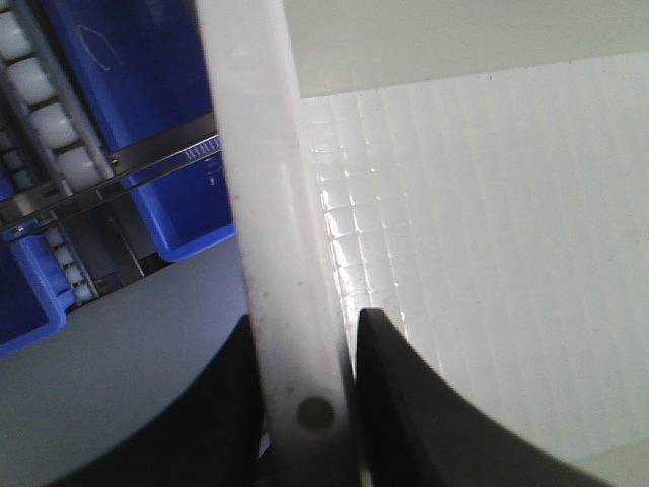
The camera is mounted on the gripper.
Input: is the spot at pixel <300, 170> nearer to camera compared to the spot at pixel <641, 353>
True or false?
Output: true
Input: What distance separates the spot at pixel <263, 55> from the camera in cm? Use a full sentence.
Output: Relative to the camera, the spot at pixel <263, 55> sits at a depth of 9.2 cm.
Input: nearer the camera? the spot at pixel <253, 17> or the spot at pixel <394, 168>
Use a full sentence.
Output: In the depth comparison of the spot at pixel <253, 17> and the spot at pixel <394, 168>, the closer one is the spot at pixel <253, 17>.
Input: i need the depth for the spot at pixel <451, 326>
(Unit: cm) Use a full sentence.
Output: The camera sees the spot at pixel <451, 326> at a depth of 30.4 cm.
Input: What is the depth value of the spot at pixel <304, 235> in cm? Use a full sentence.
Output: The camera sees the spot at pixel <304, 235> at a depth of 8.9 cm.
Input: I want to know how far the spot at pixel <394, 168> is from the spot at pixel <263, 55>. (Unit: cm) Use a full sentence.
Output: Measured in 3D, the distance from the spot at pixel <394, 168> to the spot at pixel <263, 55> is 22.0 cm.
